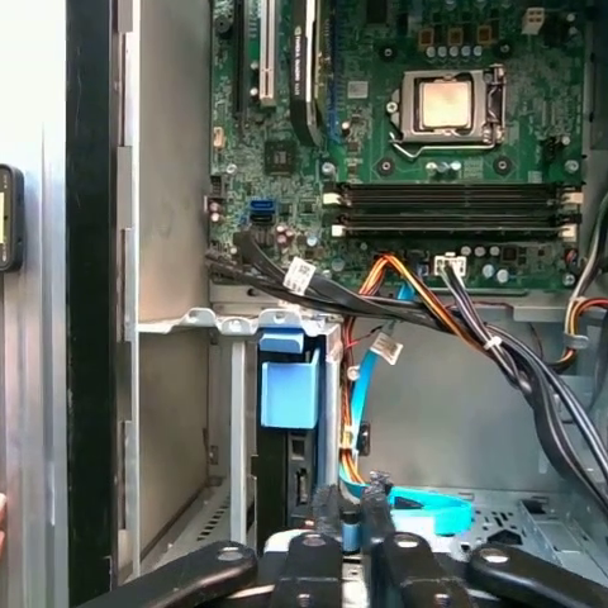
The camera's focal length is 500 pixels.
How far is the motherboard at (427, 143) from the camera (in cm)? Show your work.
Actual size: about 24.2 cm
Edges: (213, 138), (582, 147)
Size in pixels = sqrt((582 - 213)^2 + (147 - 138)^2) = 369 px
Depth = focal length * actual size / size in pixels = 500 * 24.2 / 369 = 32.8 cm
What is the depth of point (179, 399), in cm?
30.7
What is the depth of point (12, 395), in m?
0.39
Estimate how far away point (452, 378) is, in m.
0.35
